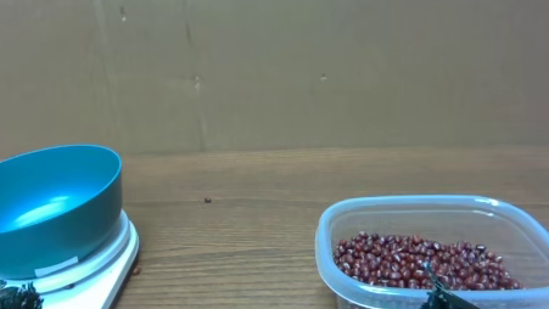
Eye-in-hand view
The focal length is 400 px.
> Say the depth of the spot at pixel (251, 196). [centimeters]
The camera is 50.3 cm from the spot at pixel (251, 196).
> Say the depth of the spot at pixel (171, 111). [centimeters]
The camera is 62.3 cm from the spot at pixel (171, 111).
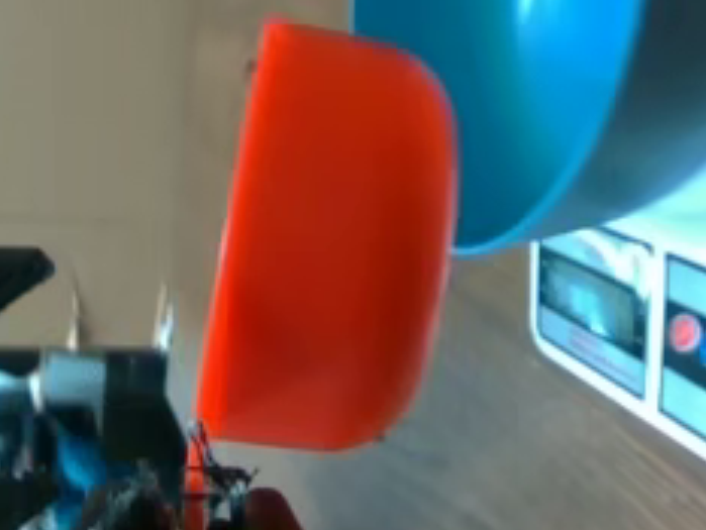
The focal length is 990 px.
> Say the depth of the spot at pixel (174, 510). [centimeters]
The camera is 8.6 cm from the spot at pixel (174, 510).
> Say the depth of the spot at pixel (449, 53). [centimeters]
The camera is 36.4 cm from the spot at pixel (449, 53).
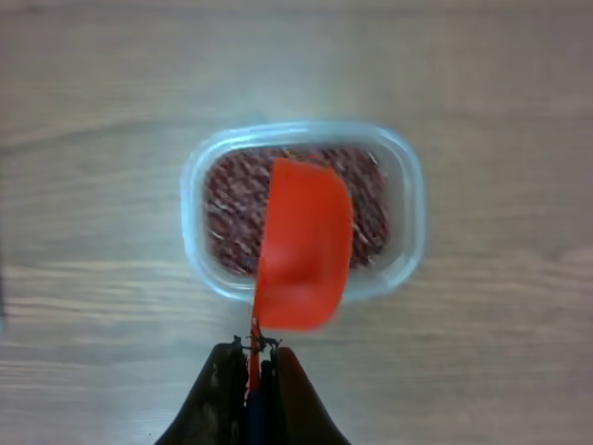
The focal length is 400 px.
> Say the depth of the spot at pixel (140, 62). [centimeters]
The camera is 31.9 cm from the spot at pixel (140, 62).
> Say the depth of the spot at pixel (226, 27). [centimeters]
The camera is 32.1 cm from the spot at pixel (226, 27).
